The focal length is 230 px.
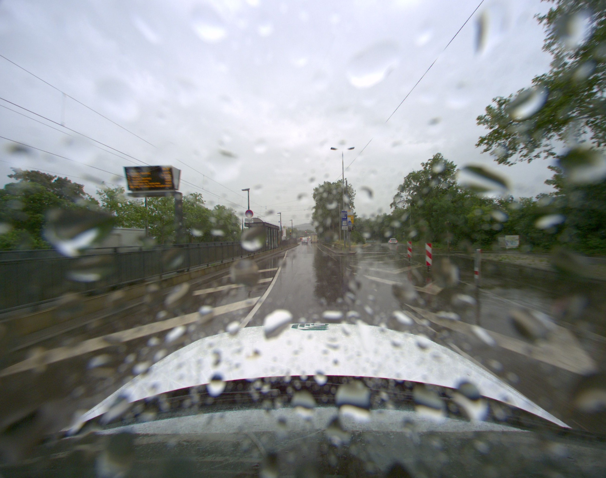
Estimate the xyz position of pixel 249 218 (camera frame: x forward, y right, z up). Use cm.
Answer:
(1604, -410, 137)

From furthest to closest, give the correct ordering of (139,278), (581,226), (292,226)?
(292,226) → (581,226) → (139,278)

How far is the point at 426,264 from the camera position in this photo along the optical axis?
10138 millimetres

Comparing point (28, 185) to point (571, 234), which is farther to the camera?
point (28, 185)

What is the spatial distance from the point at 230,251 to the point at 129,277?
6.47 m

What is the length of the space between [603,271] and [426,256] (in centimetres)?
623

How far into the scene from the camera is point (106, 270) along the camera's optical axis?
15.6ft

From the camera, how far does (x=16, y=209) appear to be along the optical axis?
26.2 m

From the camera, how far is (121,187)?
3548cm

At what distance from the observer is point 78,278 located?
423 centimetres

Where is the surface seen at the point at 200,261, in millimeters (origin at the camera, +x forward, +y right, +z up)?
(8733, -4103, -904)

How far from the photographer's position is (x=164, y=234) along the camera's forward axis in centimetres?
4763

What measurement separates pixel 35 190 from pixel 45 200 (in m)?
1.50

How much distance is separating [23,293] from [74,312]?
0.76m

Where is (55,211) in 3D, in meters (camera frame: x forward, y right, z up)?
(30.25, -33.64, 3.48)

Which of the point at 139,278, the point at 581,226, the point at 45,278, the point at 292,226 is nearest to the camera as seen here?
the point at 45,278

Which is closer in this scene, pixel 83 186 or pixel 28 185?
pixel 28 185

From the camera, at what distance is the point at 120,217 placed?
33.2 metres

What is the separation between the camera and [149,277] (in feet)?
19.9

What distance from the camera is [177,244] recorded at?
7614 millimetres

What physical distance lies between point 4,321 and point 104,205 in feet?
133

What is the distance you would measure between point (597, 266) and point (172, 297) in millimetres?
16392

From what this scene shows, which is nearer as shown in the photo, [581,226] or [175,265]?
[175,265]
